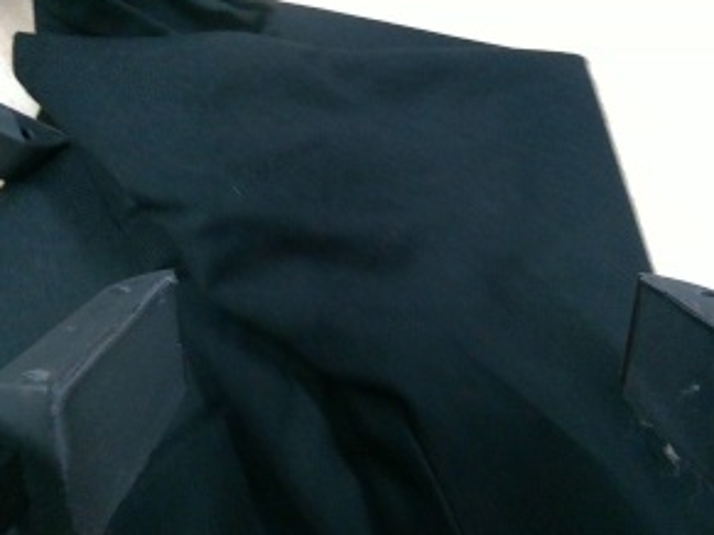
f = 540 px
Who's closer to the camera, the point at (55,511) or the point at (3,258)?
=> point at (55,511)
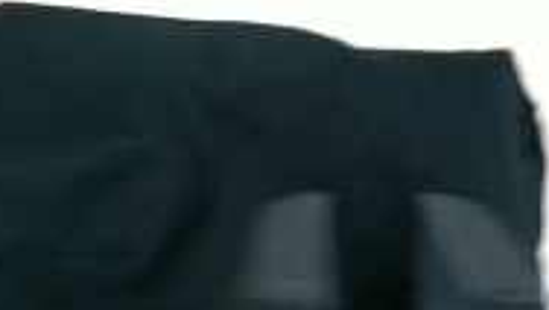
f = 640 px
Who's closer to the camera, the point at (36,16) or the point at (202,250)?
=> point at (202,250)
